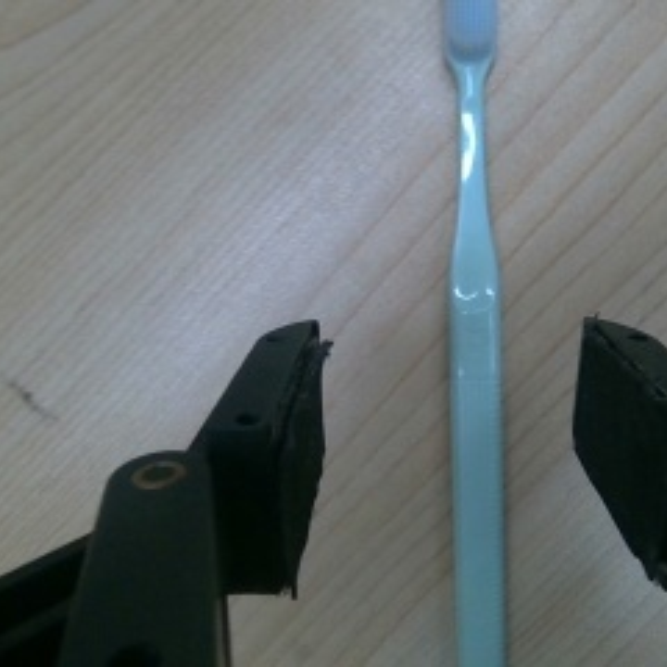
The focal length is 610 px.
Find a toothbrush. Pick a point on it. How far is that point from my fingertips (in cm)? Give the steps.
Where the fingertips would meet: pixel (440, 373), depth ≈ 11.4 cm
Toothbrush: pixel (476, 382), depth ≈ 15.0 cm
Ahead = object depth - fingertip depth = 15.0 - 11.4 = 3.6 cm
Right of the fingertips ≈ 1.2 cm
Down from the fingertips ≈ 0.4 cm
Straight-line distance = √(ahead² + right² + down²) = √(3.6² + 1.2² + 0.4²) = 3.8 cm
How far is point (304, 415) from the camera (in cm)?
8.7
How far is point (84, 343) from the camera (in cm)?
15.9
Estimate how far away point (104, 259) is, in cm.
15.6
